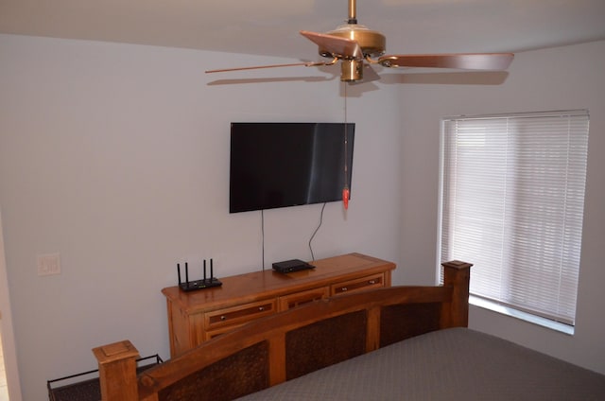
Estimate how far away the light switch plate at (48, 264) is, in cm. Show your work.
Endpoints: (37, 264), (60, 264)
Physical size ≈ 14.1 cm
Apparent size = 60 - 37 = 23 px
Focal length ≈ 480 px
Distance from the camera = focal length × physical size / apparent size = 480 × 14.1 / 23 = 294.3 cm
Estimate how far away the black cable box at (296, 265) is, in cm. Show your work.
Endpoints: (273, 270), (312, 264)
Physical size ≈ 29.8 cm
Apparent size = √((312 - 273)² + (270 - 264)²) = 39 px
Distance from the camera = focal length × physical size / apparent size = 480 × 29.8 / 39 = 366.8 cm
